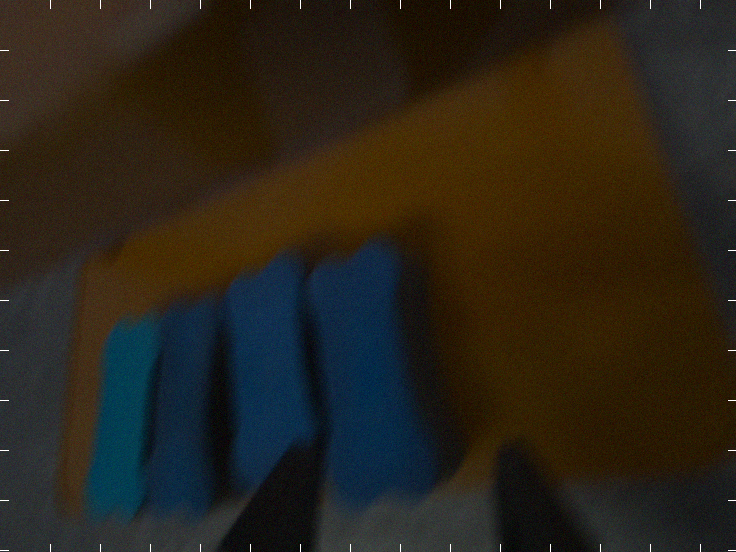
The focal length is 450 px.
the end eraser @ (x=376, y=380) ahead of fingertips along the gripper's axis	2.9 centimeters
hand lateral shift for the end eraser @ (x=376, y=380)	0.8 centimeters left
